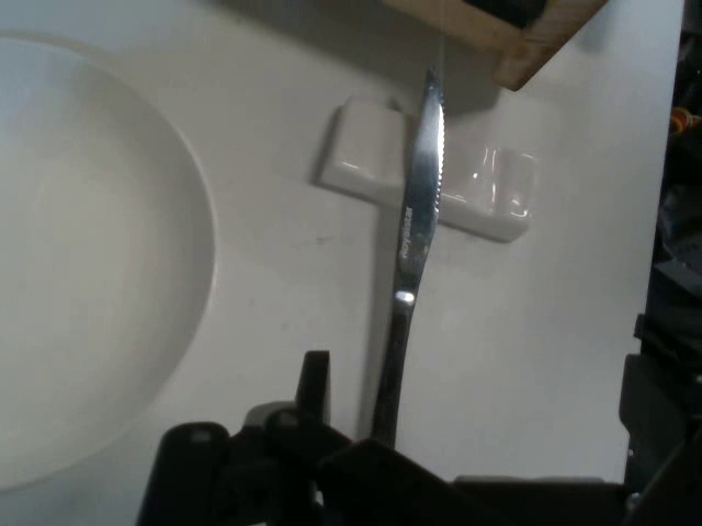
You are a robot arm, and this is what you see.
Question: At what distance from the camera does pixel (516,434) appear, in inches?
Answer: 12 inches

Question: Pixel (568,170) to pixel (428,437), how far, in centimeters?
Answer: 16 centimeters

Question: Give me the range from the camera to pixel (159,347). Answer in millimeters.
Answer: 280 millimeters

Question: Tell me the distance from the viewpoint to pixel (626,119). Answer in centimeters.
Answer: 37 centimeters

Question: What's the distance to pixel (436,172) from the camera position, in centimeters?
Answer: 31 centimeters

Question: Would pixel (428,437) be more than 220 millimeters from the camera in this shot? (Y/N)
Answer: Y

